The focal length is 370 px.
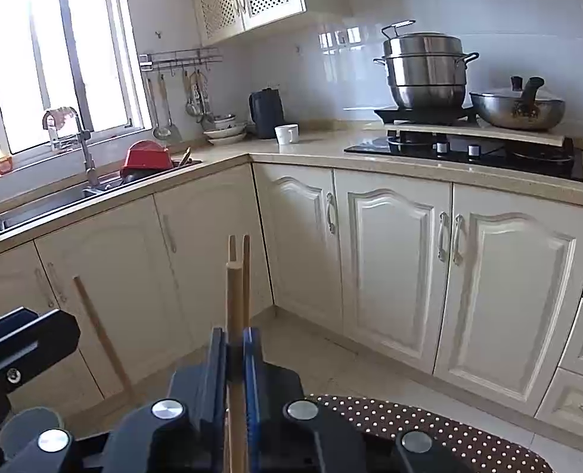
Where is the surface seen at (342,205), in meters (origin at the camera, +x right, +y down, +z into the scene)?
(0.162, -0.099, 1.155)

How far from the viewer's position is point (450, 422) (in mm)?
301

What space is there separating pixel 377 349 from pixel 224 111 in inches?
55.43

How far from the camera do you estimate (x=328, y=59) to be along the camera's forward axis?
161.1 cm

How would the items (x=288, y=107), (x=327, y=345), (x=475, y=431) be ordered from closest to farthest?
(x=475, y=431)
(x=327, y=345)
(x=288, y=107)

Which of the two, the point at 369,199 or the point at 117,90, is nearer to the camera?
the point at 369,199

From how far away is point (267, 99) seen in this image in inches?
63.37

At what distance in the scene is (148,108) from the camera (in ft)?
5.199

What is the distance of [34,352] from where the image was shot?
9.5 cm

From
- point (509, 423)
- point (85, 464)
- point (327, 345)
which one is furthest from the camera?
point (327, 345)

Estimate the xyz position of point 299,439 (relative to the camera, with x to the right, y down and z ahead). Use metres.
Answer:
(0.003, 0.043, 0.071)

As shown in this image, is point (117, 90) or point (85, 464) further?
point (117, 90)

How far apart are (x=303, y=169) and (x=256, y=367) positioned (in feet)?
3.796

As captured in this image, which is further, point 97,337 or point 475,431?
point 97,337

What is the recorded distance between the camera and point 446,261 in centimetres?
94.8

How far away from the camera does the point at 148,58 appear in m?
1.519

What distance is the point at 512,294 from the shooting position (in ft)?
2.680

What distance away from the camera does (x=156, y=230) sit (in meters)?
1.153

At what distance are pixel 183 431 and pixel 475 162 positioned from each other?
951 millimetres

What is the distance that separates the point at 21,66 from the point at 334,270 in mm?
1596

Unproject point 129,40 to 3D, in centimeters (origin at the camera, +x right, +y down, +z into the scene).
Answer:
(-73.1, -94.8, 144.7)

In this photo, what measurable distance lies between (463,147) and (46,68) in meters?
1.687

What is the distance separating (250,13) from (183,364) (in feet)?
4.989
